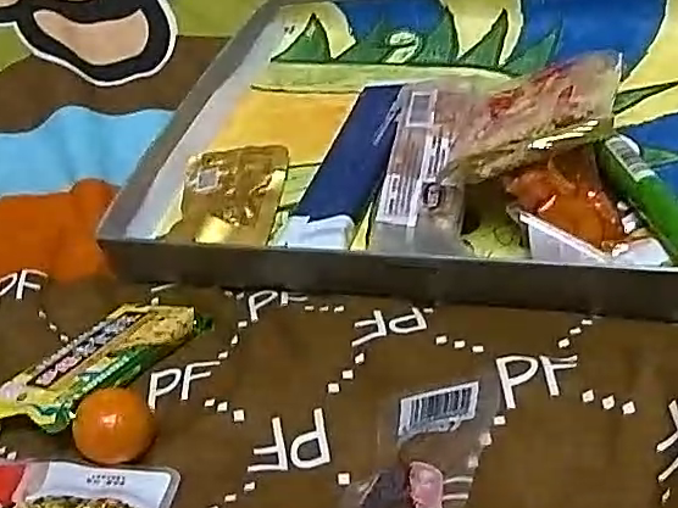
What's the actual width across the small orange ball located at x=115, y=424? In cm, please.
Close to 3.5 centimeters.
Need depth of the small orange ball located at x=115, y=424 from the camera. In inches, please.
I'd estimate 14.1 inches.
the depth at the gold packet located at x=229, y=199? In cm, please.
About 49.7 centimeters from the camera.
